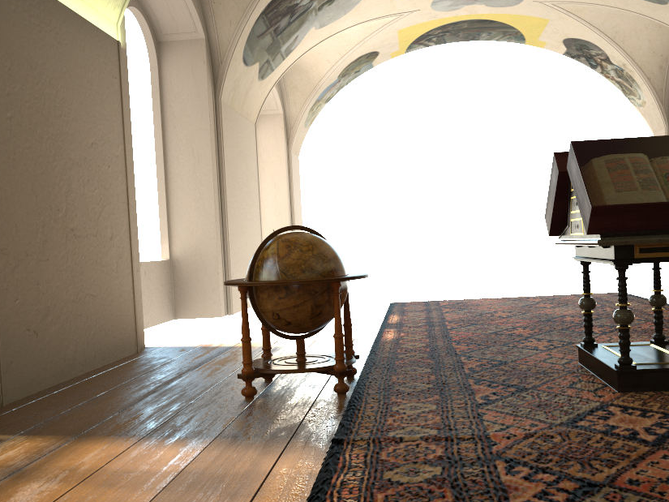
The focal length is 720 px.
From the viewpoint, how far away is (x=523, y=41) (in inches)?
880

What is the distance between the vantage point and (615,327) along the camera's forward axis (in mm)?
8959

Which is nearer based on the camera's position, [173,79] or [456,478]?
[456,478]

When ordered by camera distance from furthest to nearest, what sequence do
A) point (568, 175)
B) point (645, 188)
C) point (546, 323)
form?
1. point (546, 323)
2. point (568, 175)
3. point (645, 188)

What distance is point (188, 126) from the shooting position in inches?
539

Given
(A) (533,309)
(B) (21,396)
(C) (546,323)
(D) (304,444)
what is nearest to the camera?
(D) (304,444)

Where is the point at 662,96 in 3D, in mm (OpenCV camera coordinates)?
(9428, -4457, 20431)

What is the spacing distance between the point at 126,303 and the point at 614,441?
6.58 m

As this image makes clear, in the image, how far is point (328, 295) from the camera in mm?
6062

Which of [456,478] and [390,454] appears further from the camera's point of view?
[390,454]

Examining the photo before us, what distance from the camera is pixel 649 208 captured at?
5.03 meters

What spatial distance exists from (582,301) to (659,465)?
3.00 metres

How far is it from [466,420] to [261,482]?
159cm

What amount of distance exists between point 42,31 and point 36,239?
7.02 ft

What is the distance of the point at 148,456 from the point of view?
448 cm

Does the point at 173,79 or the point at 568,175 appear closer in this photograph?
the point at 568,175

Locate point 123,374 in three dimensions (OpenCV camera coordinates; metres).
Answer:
(-2.23, 1.31, 7.68)

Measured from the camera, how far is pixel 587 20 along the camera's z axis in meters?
19.2

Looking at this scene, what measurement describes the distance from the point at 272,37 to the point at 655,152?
11.2m

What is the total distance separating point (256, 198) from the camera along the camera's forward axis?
16.9 meters

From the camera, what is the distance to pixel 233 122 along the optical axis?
15104 mm

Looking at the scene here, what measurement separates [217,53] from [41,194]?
24.3 feet

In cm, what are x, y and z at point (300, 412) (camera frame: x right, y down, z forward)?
(-26, 122, 542)
